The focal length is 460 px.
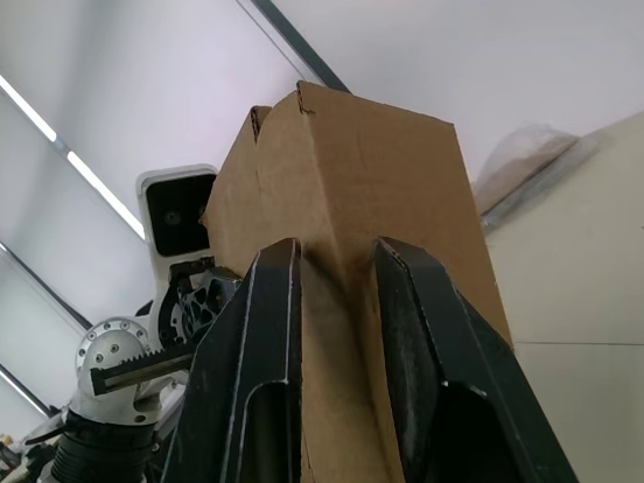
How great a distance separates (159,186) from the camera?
0.230 m

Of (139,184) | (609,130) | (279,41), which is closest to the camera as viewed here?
(139,184)

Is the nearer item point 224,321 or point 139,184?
point 224,321

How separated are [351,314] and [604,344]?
0.321 meters

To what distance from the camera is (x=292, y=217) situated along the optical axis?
0.373ft

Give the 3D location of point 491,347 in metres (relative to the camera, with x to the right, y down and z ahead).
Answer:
(0.024, 0.015, 0.066)

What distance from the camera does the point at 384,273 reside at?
0.091 metres

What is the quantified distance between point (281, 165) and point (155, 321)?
15.2 cm

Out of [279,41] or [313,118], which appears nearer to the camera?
[313,118]

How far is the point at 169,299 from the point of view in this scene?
0.219 metres

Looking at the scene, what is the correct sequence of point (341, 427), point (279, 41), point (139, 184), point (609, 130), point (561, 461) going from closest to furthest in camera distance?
point (561, 461), point (341, 427), point (139, 184), point (609, 130), point (279, 41)

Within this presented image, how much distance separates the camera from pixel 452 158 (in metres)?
0.146

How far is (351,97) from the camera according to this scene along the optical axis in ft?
0.377

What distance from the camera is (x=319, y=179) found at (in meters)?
0.102

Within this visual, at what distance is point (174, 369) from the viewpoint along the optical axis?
0.187 metres

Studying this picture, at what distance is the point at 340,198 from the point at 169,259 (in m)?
0.153

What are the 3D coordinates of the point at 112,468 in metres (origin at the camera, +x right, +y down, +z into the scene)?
(-0.139, 0.151, 0.304)

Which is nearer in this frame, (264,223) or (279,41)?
(264,223)

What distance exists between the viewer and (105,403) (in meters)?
0.294

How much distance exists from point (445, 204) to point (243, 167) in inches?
2.43

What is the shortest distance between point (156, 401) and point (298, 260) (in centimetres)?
27.5

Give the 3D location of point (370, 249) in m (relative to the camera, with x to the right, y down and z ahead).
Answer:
(0.011, 0.002, 0.104)
